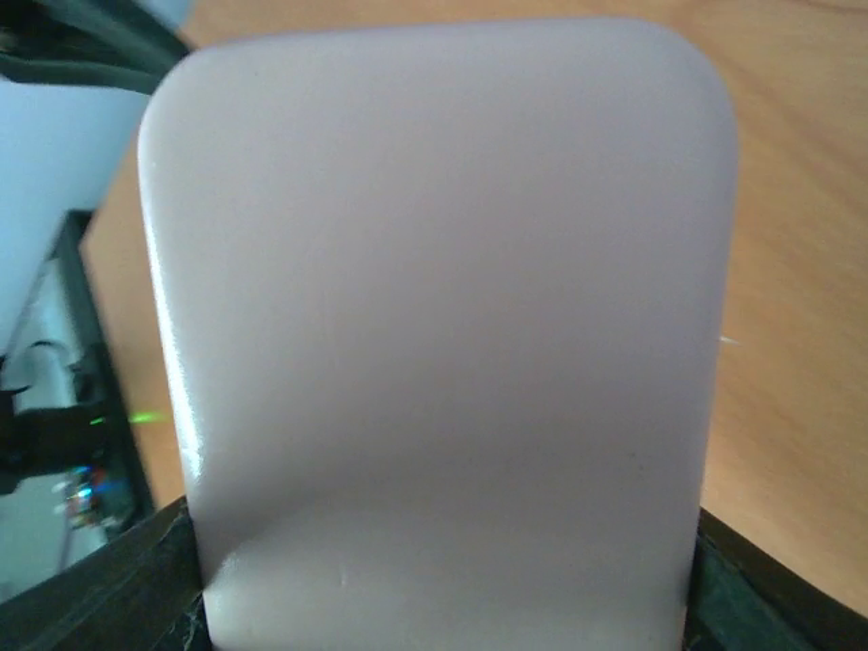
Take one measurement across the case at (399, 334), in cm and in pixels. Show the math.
Physical size ≈ 7.0 cm
Edges: (160, 334), (719, 334)
Size in the image = 719 − 160 = 559 px
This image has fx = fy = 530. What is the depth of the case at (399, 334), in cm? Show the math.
Distance from the camera = focal length × physical size ÷ size in the image = 530 × 7.0 ÷ 559 = 6.6 cm
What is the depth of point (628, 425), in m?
0.066
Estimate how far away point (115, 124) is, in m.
0.596
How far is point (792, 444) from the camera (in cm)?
18.0
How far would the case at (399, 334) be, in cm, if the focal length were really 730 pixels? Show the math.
Distance from the camera = focal length × physical size ÷ size in the image = 730 × 7.0 ÷ 559 = 9.1 cm
